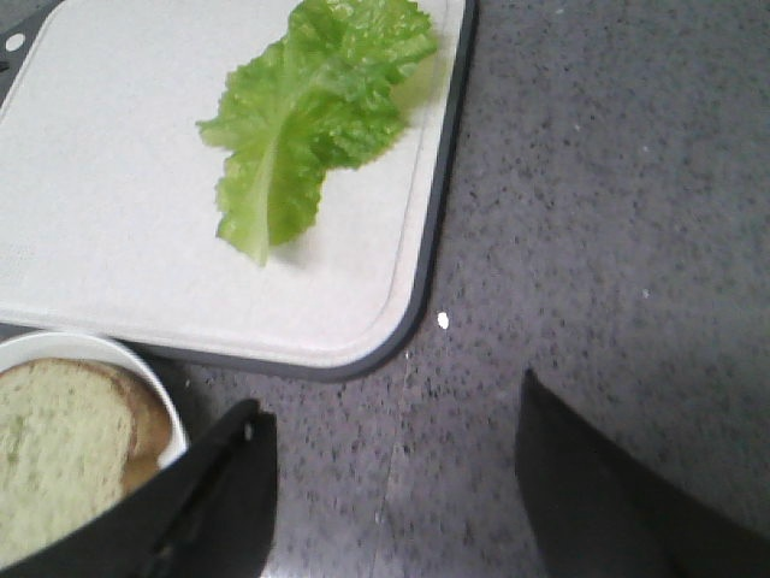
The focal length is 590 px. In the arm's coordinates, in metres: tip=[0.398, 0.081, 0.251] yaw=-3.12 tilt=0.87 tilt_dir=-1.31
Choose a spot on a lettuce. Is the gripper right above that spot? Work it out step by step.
Lettuce: at (308, 108)
Where the gripper would land: (488, 508)
Error right in the picture ≈ -0.068 m
Error up in the picture ≈ 0.190 m
Picture right, in the arm's axes = (cos(yaw), sin(yaw)) = (cos(-3.12), sin(-3.12)) = (-1.000, -0.022)
Picture up, in the arm's axes = (-sin(yaw), cos(yaw)) = (0.022, -1.000)
Move = error right · picture right + error up · picture up = -0.068 · (-1.000, -0.022) + 0.190 · (0.022, -1.000) = (0.072, -0.189) m
Goal = tip + move = (0.398, 0.081) + (0.072, -0.189) = (0.470, -0.108) m
Distance to move = √(0.072² + (-0.189)²) = 0.202 m
Lined up (within 0.02 m)? 0.202 ≥ 0.02, so no
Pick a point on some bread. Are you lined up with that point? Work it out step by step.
Bread: at (84, 428)
Where the gripper would land: (488, 508)
Error right in the picture ≈ -0.167 m
Error up in the picture ≈ 0.037 m
Picture right, in the arm's axes = (cos(yaw), sin(yaw)) = (cos(-3.12), sin(-3.12)) = (-1.000, -0.022)
Picture up, in the arm's axes = (-sin(yaw), cos(yaw)) = (0.022, -1.000)
Move = error right · picture right + error up · picture up = -0.167 · (-1.000, -0.022) + 0.037 · (0.022, -1.000) = (0.168, -0.033) m
Goal = tip + move = (0.398, 0.081) + (0.168, -0.033) = (0.566, 0.048) m
Distance to move = √(0.168² + (-0.033)²) = 0.171 m
Lined up (within 0.02 m)? 0.171 ≥ 0.02, so no
